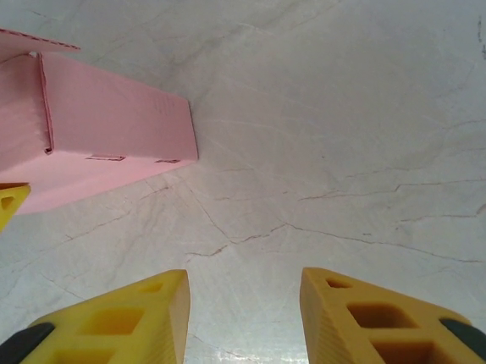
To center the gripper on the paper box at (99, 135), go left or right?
left

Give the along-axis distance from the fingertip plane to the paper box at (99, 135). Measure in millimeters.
62

